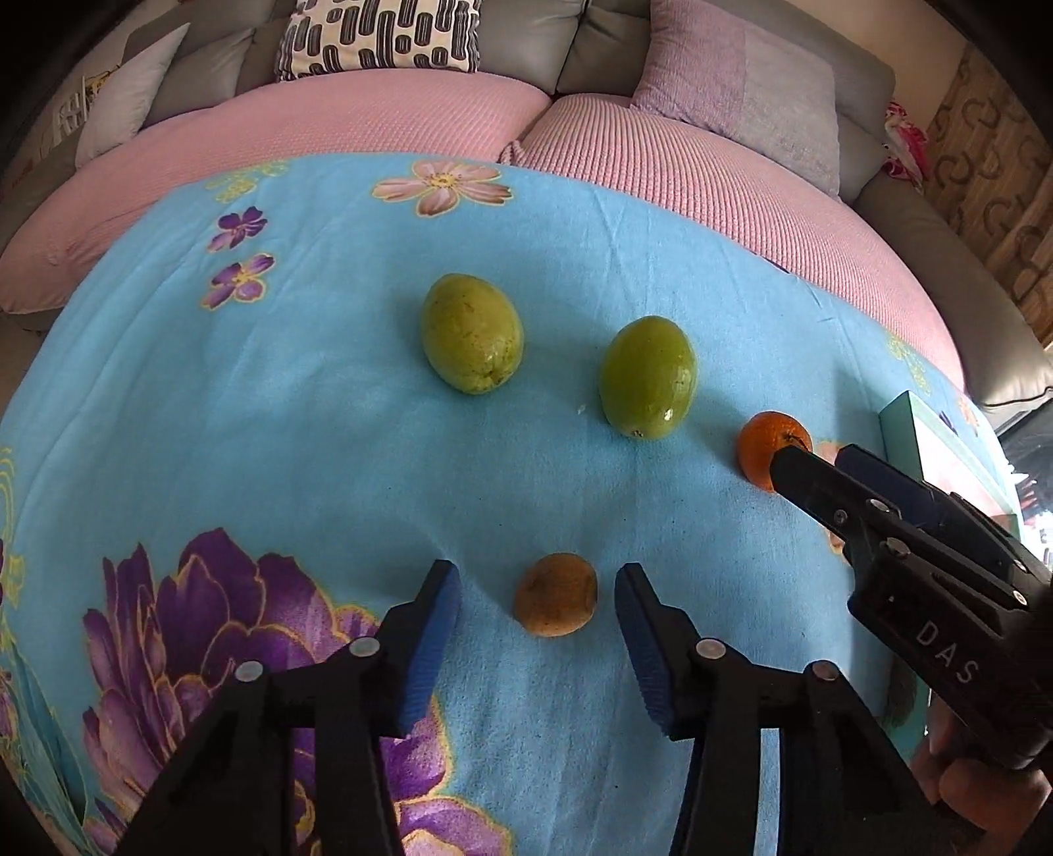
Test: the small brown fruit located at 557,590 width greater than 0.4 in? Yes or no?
yes

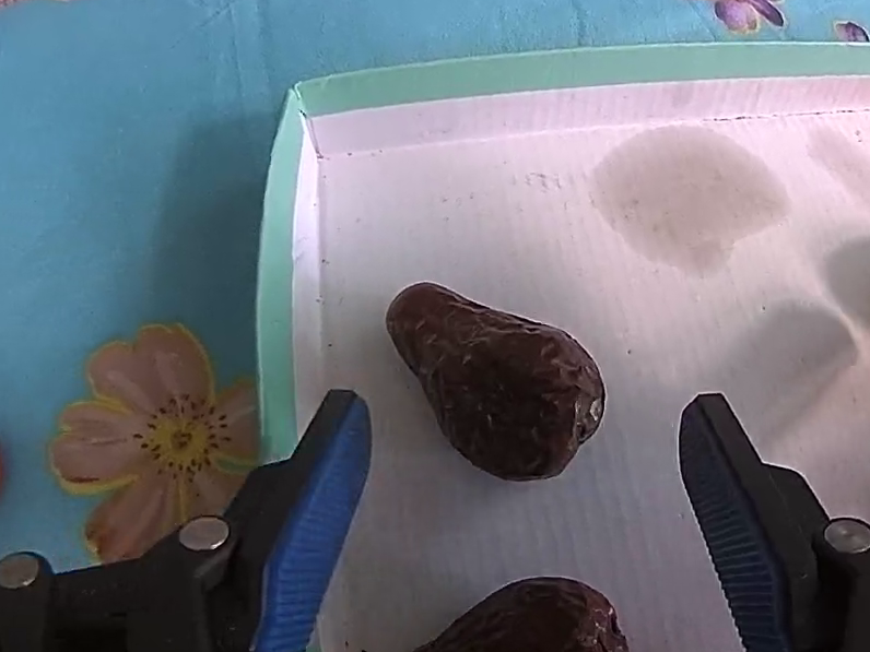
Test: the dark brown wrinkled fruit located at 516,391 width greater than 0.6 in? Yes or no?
yes

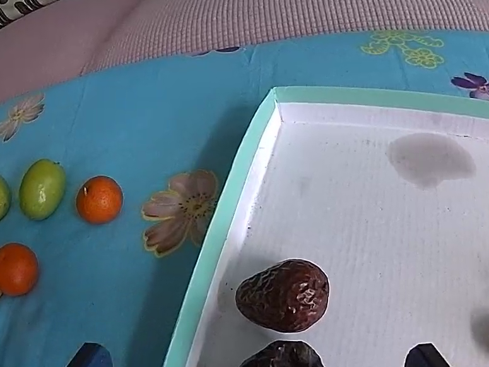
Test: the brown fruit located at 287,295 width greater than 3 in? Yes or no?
no

